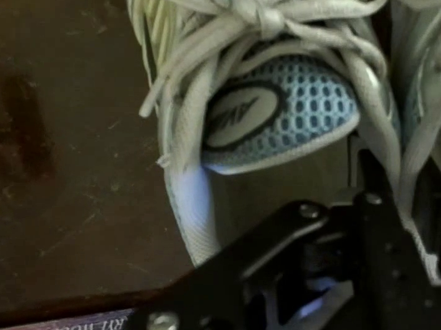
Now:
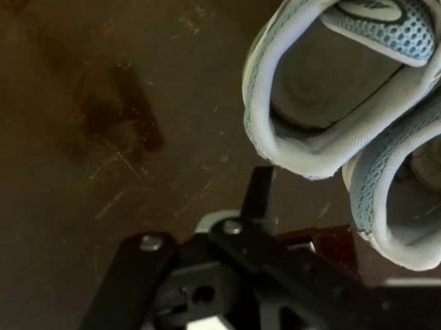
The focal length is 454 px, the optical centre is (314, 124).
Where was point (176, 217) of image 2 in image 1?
[42, 257]
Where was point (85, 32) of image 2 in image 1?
out of view
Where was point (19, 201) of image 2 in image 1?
out of view
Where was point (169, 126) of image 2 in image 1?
[49, 141]
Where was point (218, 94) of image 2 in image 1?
[118, 109]
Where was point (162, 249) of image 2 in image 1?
on the gripper
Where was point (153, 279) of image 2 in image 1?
on the gripper
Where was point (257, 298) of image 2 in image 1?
on the gripper
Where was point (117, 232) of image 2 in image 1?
out of view
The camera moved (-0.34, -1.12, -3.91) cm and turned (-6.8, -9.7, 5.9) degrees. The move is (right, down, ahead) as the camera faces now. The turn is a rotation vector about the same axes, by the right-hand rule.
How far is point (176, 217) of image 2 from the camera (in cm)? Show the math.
Match in image 1: (42, 257)
Lens distortion: small
With the camera's turn undone = (42, 257) rotated by (6.8, 9.7, -5.9) degrees = (154, 213)
Parallax in x = 154 - 176 = -22 px
Pixels from centre = 154 - 314 = -160 px
Depth = (focal length * move right - pixels from centre * move ahead) / parallax = (454 * (-0.34) - (-160) * (-3.91)) / (-22) = (-154.36 - 625.6) / (-22) = -779.96 / (-22) = 35.5 cm
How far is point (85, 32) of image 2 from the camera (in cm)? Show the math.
Match in image 1: out of view, so can't triangulate
Depth ≈ 31.6 cm
